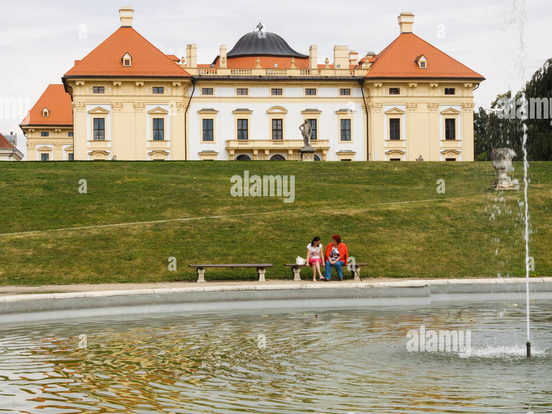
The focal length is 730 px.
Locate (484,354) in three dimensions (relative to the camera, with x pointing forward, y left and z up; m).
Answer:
(10.36, -2.94, -2.07)

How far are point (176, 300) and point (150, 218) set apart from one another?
42.4ft

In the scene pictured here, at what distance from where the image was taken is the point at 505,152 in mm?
32814

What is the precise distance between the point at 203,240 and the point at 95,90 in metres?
44.1

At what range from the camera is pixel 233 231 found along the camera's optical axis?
1027 inches

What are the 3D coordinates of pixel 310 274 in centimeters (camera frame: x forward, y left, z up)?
(2169, -100, -200)

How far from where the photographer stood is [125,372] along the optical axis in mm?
9117

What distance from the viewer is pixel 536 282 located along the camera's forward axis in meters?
17.6

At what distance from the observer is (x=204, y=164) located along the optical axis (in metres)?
41.4

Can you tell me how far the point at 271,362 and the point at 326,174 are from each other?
94.9 ft

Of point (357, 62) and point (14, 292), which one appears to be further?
point (357, 62)

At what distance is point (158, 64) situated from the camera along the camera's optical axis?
6671cm

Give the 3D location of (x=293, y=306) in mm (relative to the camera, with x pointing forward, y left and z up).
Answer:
(16191, -381, -2194)

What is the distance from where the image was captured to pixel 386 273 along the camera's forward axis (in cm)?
2203

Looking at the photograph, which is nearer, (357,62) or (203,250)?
(203,250)

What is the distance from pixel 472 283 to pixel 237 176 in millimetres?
20564

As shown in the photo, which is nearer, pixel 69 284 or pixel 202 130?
pixel 69 284

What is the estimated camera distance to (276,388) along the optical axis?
26.7 feet

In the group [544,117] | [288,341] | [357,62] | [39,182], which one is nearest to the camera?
[288,341]

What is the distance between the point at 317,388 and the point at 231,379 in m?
1.12

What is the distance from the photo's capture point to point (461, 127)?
68.5 meters

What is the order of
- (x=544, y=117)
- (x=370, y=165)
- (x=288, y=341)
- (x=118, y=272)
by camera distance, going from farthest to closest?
(x=544, y=117) → (x=370, y=165) → (x=118, y=272) → (x=288, y=341)

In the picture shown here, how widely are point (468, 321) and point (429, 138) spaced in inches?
2225
